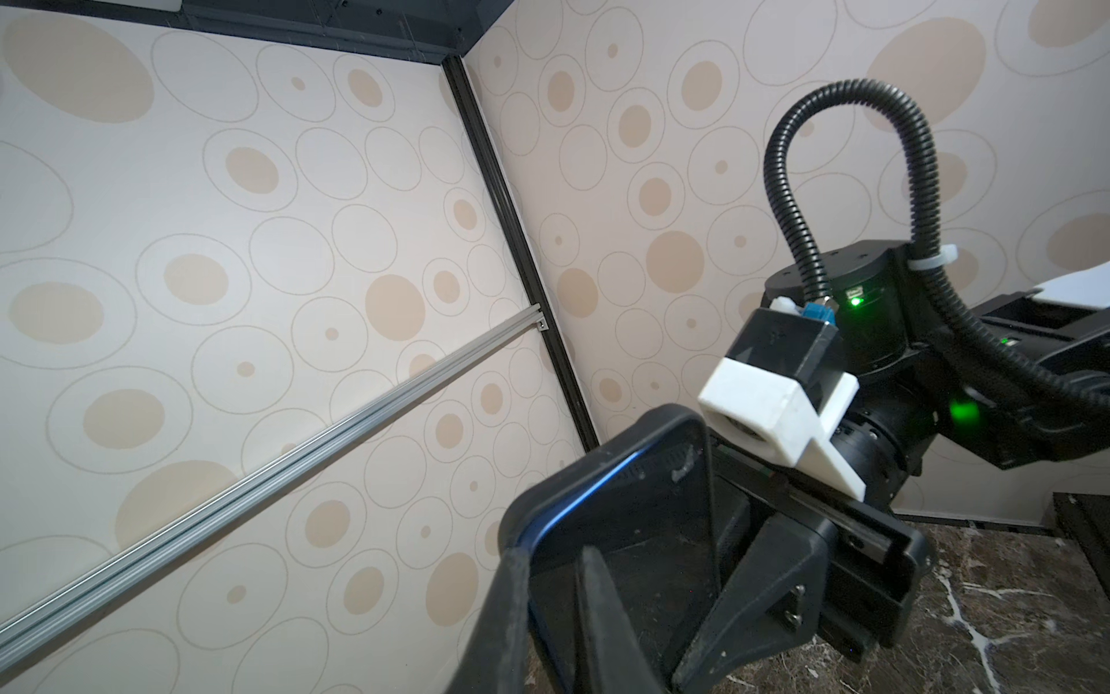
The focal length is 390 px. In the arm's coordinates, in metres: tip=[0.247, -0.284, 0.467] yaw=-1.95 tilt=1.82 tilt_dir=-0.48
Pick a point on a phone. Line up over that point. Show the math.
Phone: pixel (630, 502)
Going straight down, the gripper lands at: (546, 571)
Gap right in the picture ≈ 0.024 m
Gap up in the picture ≈ 0.017 m
Picture right, in the arm's axes = (cos(yaw), sin(yaw)) = (cos(-1.95), sin(-1.95)) = (-0.370, -0.929)
Picture up, in the arm's axes = (-sin(yaw), cos(yaw)) = (0.929, -0.370)
Move = gap right × picture right + gap up × picture up = 0.024 × (-0.370, -0.929) + 0.017 × (0.929, -0.370) = (0.007, -0.029) m
New position = tip + move = (0.247, -0.284) + (0.007, -0.029) = (0.254, -0.313) m
Distance to move = √(0.007² + (-0.029)²) = 0.030 m
Lined up before the move (within 0.02 m)? 0.030 ≥ 0.02, so no
